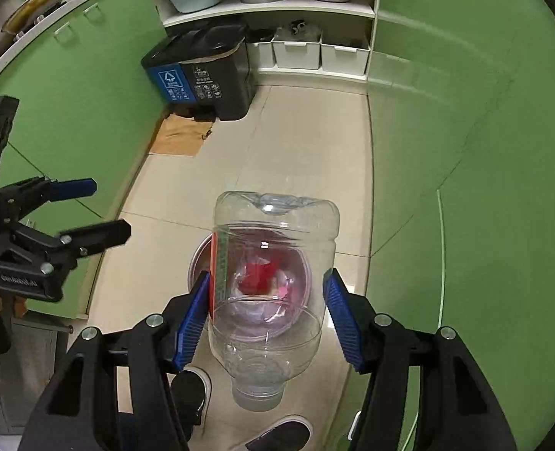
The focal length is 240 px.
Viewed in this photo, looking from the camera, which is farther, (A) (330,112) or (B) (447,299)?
(A) (330,112)

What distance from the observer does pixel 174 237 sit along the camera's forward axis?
0.74m

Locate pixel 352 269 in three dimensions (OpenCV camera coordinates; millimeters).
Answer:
(219, 127, 651)

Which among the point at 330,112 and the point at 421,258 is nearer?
the point at 421,258

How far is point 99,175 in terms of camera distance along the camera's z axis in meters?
0.65

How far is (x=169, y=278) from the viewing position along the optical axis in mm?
684

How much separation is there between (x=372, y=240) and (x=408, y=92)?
39.7cm

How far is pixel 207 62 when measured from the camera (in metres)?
0.64

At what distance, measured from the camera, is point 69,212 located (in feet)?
1.77

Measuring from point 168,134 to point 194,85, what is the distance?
0.27m

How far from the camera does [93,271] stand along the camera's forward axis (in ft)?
2.22

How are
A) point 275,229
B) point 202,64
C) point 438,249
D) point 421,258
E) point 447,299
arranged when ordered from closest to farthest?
point 275,229 < point 447,299 < point 438,249 < point 421,258 < point 202,64

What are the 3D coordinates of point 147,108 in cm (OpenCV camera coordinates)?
(-55.1, -49.8, 80.1)

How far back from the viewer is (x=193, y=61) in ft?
2.05

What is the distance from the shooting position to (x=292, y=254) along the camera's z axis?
0.322ft

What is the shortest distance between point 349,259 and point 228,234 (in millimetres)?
616

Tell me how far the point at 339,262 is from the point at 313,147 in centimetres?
42.7

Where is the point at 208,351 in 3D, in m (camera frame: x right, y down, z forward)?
(-0.196, 0.365, 0.590)

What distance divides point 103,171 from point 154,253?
362 mm

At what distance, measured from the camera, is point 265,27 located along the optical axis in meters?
0.85

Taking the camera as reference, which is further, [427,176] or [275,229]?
[427,176]

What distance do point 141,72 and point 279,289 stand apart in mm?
1027

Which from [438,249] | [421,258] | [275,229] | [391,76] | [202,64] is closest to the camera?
[275,229]
